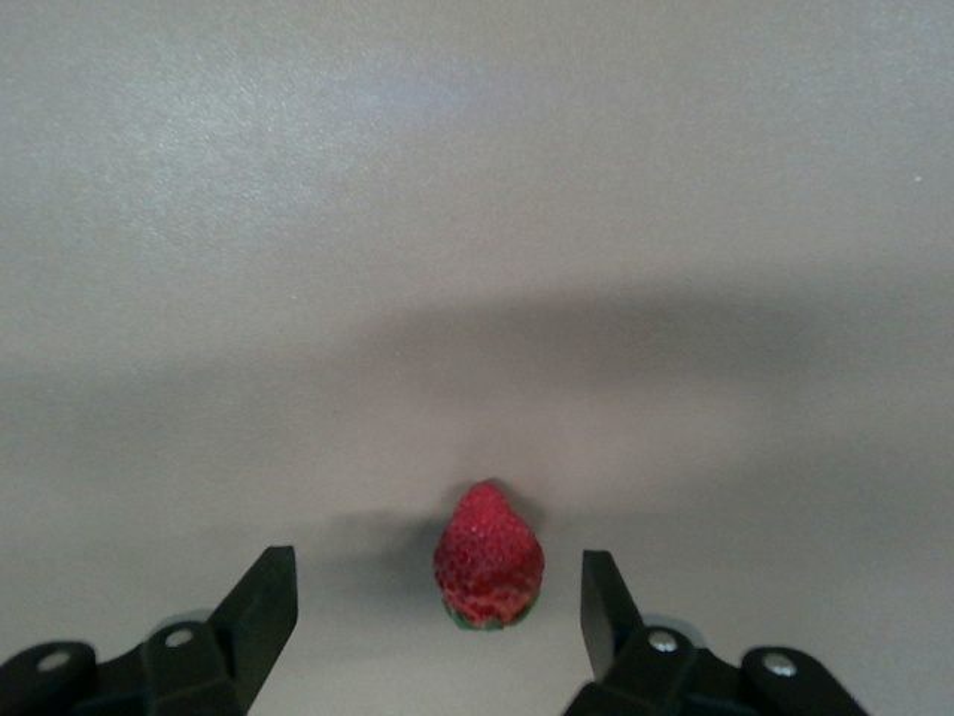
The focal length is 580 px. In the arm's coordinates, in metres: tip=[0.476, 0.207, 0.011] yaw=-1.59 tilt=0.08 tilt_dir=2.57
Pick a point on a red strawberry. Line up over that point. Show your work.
Red strawberry: pixel (488, 555)
Going straight down, the gripper lands at: (442, 570)
Gap right in the image ~ 0.014 m
Gap up in the image ~ 0.007 m
Image right, in the arm's axes = (cos(yaw), sin(yaw)) = (cos(-1.59), sin(-1.59)) = (-0.019, -1.000)
Image up, in the arm's axes = (-sin(yaw), cos(yaw)) = (1.000, -0.019)
Move = gap right * image right + gap up * image up = 0.014 * (-0.019, -1.000) + 0.007 * (1.000, -0.019) = (0.007, -0.014) m
Goal = tip + move = (0.476, 0.207) + (0.007, -0.014) = (0.483, 0.193) m
Length of the move = sqrt(0.007**2 + (-0.014)**2) = 0.016 m
Lined up to begin with (within 0.02 m)? 0.016 < 0.02, so yes
